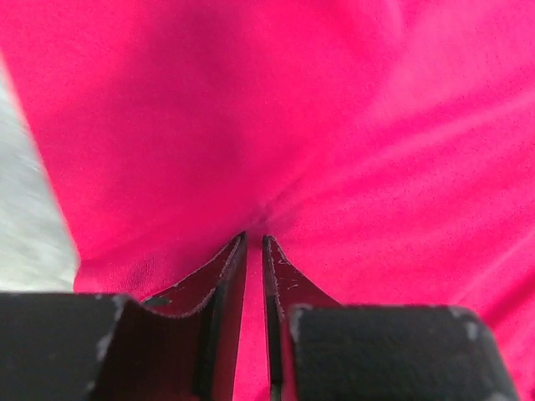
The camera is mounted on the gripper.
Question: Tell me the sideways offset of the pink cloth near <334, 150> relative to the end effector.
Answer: 0.036 m right

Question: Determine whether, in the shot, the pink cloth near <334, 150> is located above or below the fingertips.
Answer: above

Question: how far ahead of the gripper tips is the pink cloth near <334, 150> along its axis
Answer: approx. 0.031 m

